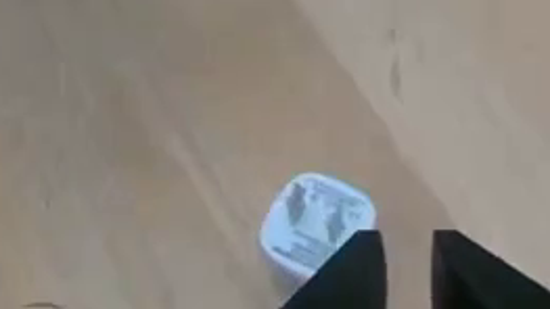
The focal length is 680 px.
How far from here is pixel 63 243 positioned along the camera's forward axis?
0.239m

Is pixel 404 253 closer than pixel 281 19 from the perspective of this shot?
Yes

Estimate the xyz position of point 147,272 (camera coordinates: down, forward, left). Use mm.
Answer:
(39, 230, 42)

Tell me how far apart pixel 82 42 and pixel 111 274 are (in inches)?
3.96

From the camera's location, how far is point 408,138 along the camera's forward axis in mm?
241

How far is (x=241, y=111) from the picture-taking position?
0.837 feet

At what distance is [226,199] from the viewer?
0.784 ft

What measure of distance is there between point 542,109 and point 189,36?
0.140m

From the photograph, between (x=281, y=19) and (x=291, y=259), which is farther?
(x=281, y=19)

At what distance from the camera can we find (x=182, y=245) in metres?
0.233

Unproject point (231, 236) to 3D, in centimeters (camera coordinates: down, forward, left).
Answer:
(2.8, 23.2, 1.4)

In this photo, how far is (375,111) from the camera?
9.76 inches

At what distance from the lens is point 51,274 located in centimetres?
23.4

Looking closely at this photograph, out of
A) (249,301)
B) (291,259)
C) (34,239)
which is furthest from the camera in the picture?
(34,239)

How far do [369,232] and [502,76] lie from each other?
16.7cm

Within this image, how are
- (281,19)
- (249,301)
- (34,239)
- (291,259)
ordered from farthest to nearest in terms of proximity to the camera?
(281,19)
(34,239)
(249,301)
(291,259)

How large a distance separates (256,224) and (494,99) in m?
0.099

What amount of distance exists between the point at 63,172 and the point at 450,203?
0.453ft

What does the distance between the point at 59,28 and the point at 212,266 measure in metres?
0.125

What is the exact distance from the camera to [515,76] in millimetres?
247

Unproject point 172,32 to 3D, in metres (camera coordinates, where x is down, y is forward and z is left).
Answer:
(-0.049, 0.277, 0.041)

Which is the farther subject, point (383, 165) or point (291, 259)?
point (383, 165)

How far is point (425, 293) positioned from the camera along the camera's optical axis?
0.702 ft
